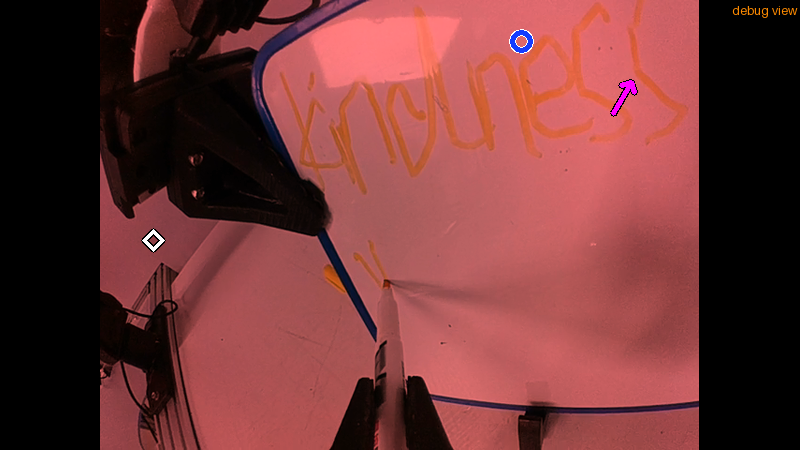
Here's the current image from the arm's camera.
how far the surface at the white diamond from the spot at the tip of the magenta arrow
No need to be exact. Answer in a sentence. The actual distance between the surface at the white diamond and the spot at the tip of the magenta arrow is close to 68 cm.
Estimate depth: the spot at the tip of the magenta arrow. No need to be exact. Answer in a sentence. The depth of the spot at the tip of the magenta arrow is 6 cm.
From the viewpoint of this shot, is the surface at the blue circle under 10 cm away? Yep.
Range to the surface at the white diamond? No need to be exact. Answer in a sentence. From where the picture was taken, the surface at the white diamond is about 50 cm away.
